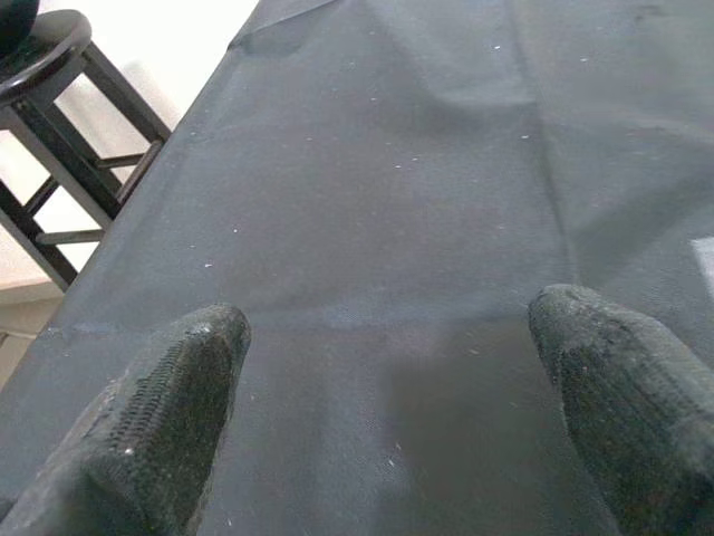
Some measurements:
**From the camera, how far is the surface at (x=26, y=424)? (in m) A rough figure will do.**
0.19 m

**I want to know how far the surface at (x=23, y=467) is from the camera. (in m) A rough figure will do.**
0.18 m

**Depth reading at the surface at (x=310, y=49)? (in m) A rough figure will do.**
0.32 m

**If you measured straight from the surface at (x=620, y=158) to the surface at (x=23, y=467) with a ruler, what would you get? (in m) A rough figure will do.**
0.27 m

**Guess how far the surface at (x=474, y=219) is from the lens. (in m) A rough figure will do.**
0.18 m

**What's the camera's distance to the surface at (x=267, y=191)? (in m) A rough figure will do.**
0.24 m

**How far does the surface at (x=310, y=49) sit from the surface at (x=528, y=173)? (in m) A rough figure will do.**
0.21 m

